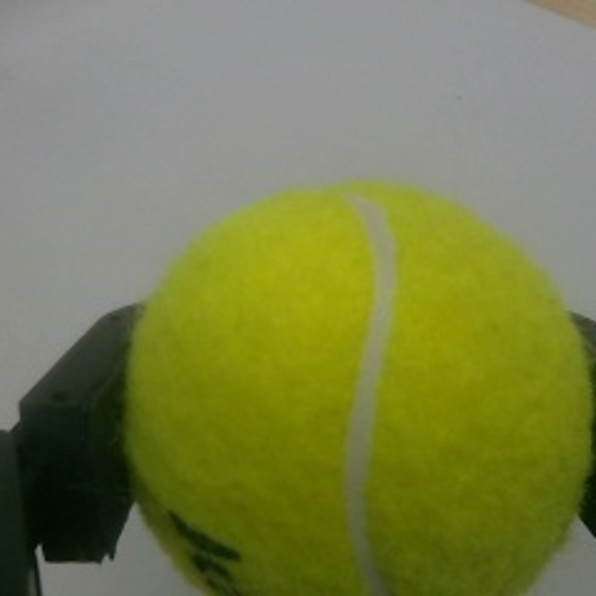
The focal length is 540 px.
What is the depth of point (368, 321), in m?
0.061
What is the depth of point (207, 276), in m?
0.069
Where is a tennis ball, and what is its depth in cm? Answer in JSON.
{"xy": [361, 403], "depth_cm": 5.9}
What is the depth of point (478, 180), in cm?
25.0
